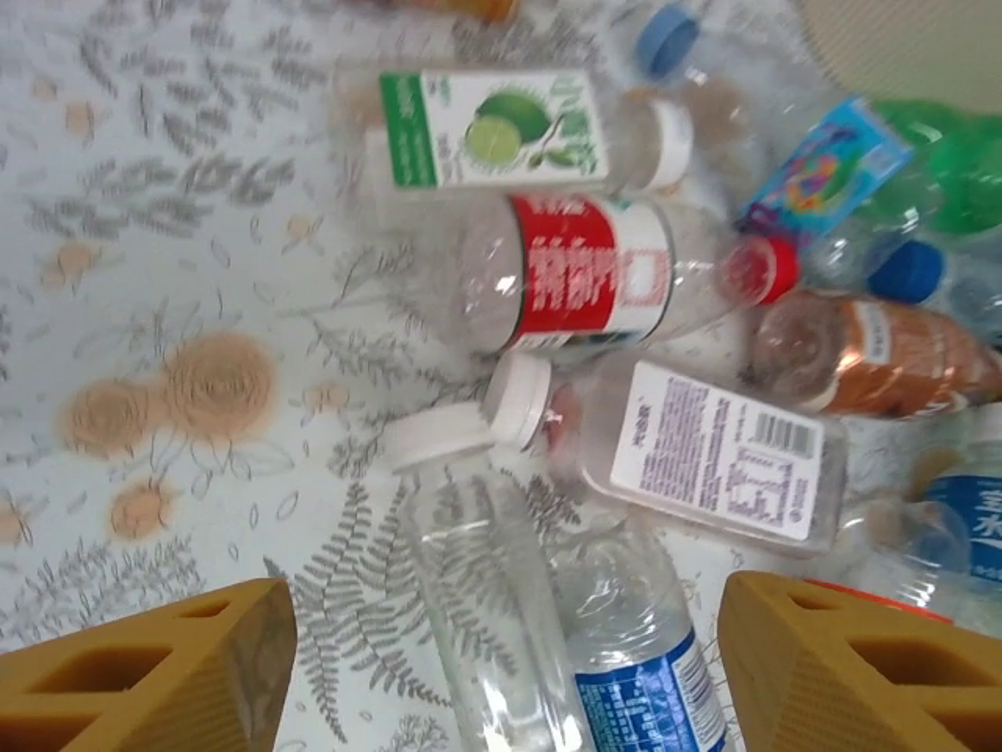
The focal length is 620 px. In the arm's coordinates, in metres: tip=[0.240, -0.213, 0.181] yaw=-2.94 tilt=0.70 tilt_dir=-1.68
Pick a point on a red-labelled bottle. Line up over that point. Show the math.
Red-labelled bottle: pixel (603, 282)
Where the gripper would land: (409, 548)
Offset right in the image ≈ 0.066 m
Offset up in the image ≈ 0.097 m
Image right, in the arm's axes = (cos(yaw), sin(yaw)) = (cos(-2.94), sin(-2.94)) = (-0.980, -0.200)
Image up, in the arm's axes = (-sin(yaw), cos(yaw)) = (0.200, -0.980)
Move = offset right × image right + offset up × image up = 0.066 × (-0.980, -0.200) + 0.097 × (0.200, -0.980) = (-0.045, -0.108) m
New position = tip + move = (0.240, -0.213) + (-0.045, -0.108) = (0.195, -0.321) m
Length of the move = √((-0.045)² + (-0.108)²) = 0.117 m
Lined up before moving (within 0.02 m)? 0.117 ≥ 0.02, so no
